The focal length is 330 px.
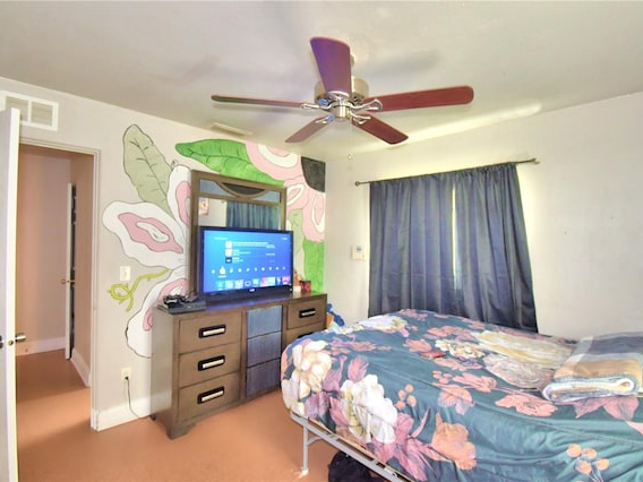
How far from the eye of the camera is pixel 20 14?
1539 millimetres

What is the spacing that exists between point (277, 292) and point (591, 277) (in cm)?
264

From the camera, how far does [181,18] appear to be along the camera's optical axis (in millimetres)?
1512

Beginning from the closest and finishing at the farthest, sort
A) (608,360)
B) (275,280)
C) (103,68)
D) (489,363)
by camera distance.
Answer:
(608,360), (489,363), (103,68), (275,280)

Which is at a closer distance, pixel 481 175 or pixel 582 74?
pixel 582 74

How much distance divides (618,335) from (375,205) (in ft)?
7.33

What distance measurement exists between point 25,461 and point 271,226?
245 cm

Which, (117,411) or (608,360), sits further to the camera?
(117,411)

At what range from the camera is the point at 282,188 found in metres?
3.63

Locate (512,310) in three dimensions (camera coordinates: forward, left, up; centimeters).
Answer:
(249, -151, -55)

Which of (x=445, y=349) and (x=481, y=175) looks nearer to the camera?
(x=445, y=349)

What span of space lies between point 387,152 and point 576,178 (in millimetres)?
1704

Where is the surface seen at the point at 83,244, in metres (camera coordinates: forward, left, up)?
(3.40, 2.39, -0.04)

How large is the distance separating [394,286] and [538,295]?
1248mm

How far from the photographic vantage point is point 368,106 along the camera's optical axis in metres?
1.64

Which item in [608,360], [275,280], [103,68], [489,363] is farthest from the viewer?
[275,280]

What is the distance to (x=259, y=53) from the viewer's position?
5.76ft

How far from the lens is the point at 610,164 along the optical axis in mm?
2148

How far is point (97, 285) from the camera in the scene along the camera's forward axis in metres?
2.56

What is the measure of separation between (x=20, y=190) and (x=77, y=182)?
0.95 meters

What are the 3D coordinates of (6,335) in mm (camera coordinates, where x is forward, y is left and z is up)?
(1652, 1517, -456)

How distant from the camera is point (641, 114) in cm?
204

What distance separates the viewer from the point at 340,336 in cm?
203
